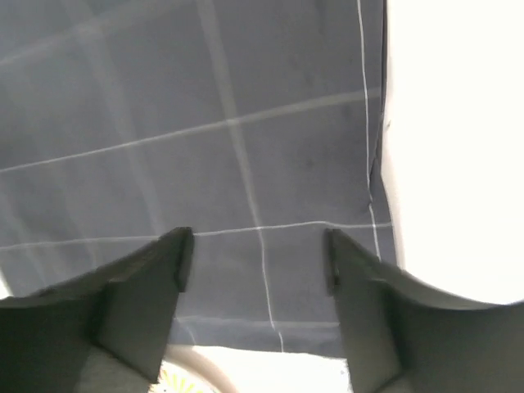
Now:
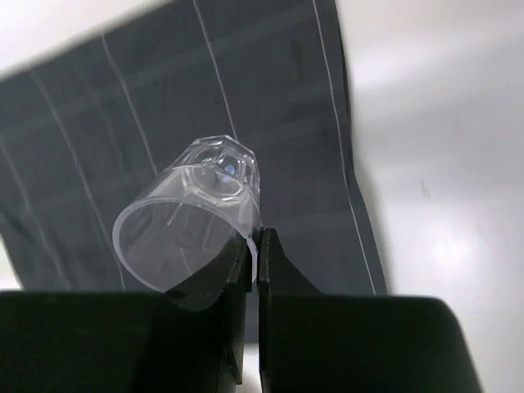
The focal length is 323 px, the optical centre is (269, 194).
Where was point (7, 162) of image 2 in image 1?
out of view
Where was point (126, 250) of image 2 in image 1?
moved
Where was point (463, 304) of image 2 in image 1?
hidden
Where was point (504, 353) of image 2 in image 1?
out of view
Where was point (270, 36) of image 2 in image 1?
out of view
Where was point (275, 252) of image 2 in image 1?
on the gripper
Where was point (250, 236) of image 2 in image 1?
on the gripper
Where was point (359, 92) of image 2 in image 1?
[397, 73]
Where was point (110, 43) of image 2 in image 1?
out of view
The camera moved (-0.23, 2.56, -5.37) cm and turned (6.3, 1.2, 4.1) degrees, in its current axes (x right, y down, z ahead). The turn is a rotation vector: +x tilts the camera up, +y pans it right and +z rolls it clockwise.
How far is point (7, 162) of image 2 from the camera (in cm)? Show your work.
Match in image 1: out of view, so can't triangulate
Estimated depth ≈ 38.9 cm
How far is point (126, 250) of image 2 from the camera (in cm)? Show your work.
Match in image 1: it moved, so can't triangulate
Estimated depth ≈ 14.7 cm
